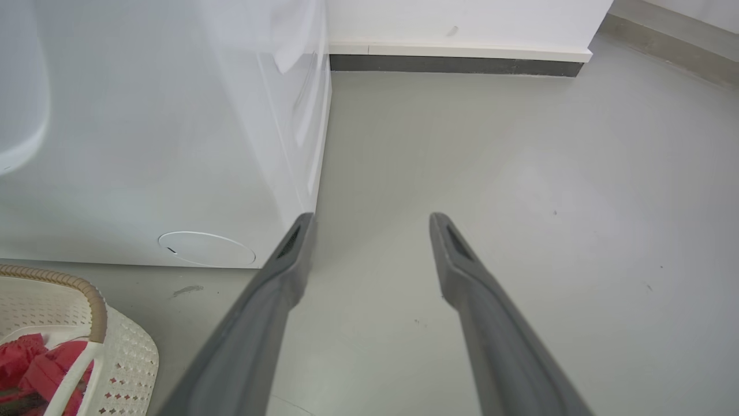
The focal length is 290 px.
### Please identify which of the spot at pixel (262, 307) and the spot at pixel (196, 212) is nearest the camera.
A. the spot at pixel (196, 212)
B. the spot at pixel (262, 307)
B.

### Is the spot at pixel (70, 288) nearer the camera than the wall baseboard at (462, 63) is?
A. No
B. Yes
B.

### Give me the depth of the spot at pixel (164, 349).
A. 15 in
B. 8 in
A.

### Depth to the spot at pixel (636, 278), please.
A. 28 in
B. 17 in
C. 6 in
D. 10 in
B.

